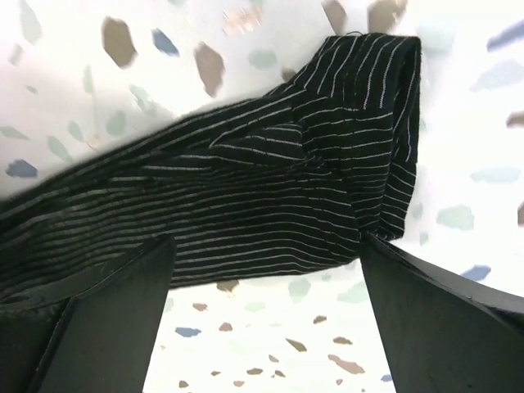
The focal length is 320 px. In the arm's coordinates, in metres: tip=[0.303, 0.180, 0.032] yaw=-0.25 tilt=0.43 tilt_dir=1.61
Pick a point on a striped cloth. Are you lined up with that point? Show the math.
Striped cloth: at (268, 184)
Spot straight below the gripper: (270, 221)
Offset right in the picture ≈ -0.001 m
Offset up in the picture ≈ 0.020 m
Picture right, in the arm's axes = (cos(yaw), sin(yaw)) = (cos(-0.25), sin(-0.25)) = (0.969, -0.247)
Picture up, in the arm's axes = (-sin(yaw), cos(yaw)) = (0.247, 0.969)
Move = offset right × picture right + offset up × picture up = -0.001 × (0.969, -0.247) + 0.020 × (0.247, 0.969) = (0.004, 0.020) m
Goal = tip + move = (0.303, 0.180) + (0.004, 0.020) = (0.307, 0.200) m
Length of the move = √(0.004² + 0.020²) = 0.02040 m
Lined up (within 0.02 m)? 0.02040 ≥ 0.02, so no
